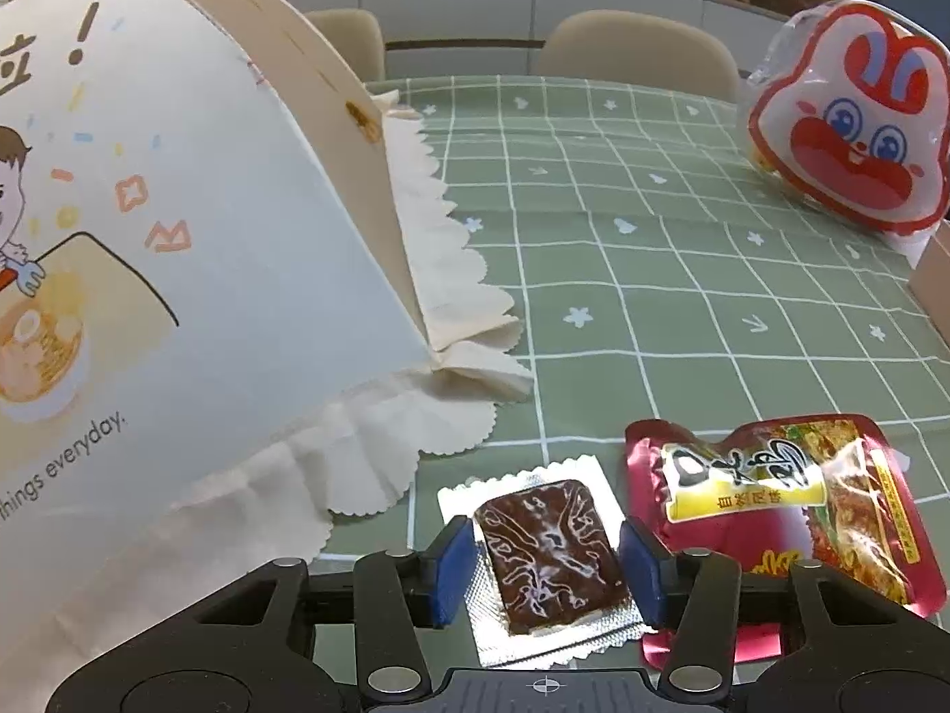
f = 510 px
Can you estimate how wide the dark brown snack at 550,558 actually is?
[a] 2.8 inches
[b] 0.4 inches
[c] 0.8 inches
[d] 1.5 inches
d
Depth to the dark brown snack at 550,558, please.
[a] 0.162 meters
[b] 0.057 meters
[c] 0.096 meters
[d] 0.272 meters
a
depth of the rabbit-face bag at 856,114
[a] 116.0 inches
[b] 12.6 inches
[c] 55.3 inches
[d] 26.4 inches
b
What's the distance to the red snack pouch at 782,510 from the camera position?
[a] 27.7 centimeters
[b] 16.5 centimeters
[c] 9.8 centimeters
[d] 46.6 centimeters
b
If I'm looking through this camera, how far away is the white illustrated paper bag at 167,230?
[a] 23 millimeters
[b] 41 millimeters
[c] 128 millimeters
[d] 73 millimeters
c
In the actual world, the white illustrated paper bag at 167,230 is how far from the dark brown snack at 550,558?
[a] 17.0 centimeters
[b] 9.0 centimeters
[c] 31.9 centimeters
a
